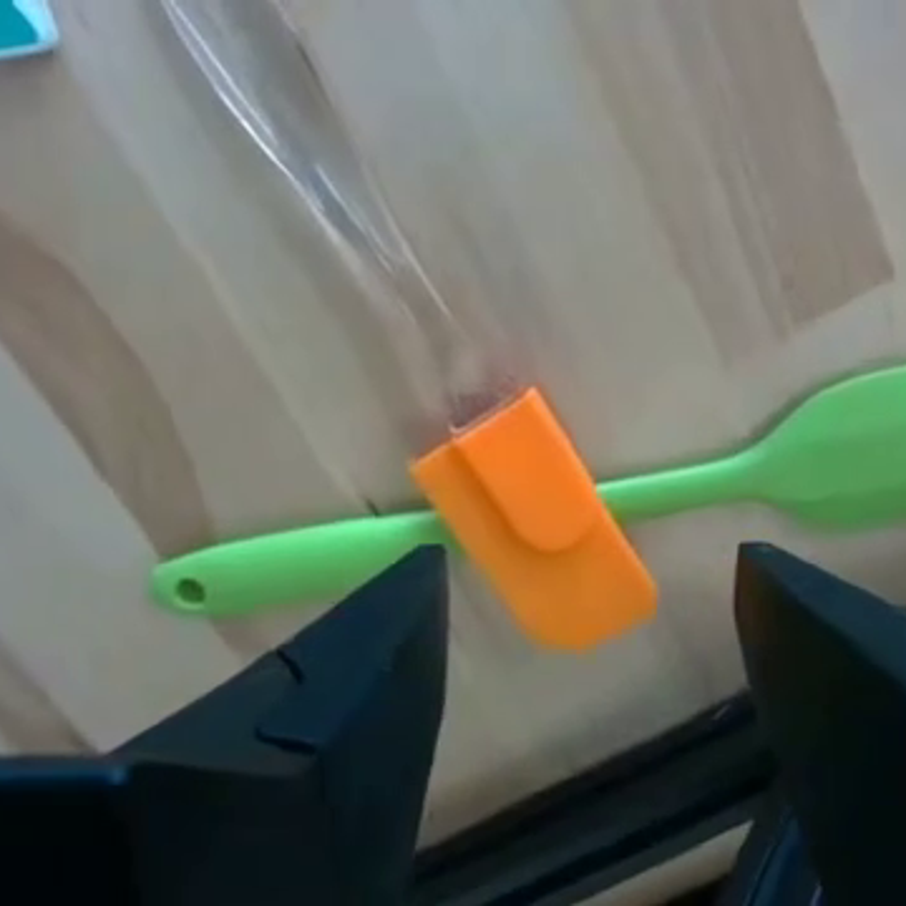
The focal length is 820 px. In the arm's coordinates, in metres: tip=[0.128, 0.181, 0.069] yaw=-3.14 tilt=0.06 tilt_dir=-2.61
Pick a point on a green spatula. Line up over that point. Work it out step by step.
Green spatula: at (839, 449)
Going straight down, the gripper lands at: (566, 427)
Offset right in the picture ≈ 0.065 m
Offset up in the picture ≈ -0.008 m
Picture right, in the arm's axes = (cos(yaw), sin(yaw)) = (cos(-3.14), sin(-3.14)) = (-1.000, -0.002)
Picture up, in the arm's axes = (-sin(yaw), cos(yaw)) = (0.002, -1.000)
Move = offset right × picture right + offset up × picture up = 0.065 × (-1.000, -0.002) + (-0.008) × (0.002, -1.000) = (-0.065, 0.008) m
Target = tip + move = (0.128, 0.181) + (-0.065, 0.008) = (0.063, 0.189) m
Length of the move = √((-0.065)² + 0.008²) = 0.065 m
Lined up before the move (within 0.02 m)? 0.065 ≥ 0.02, so no
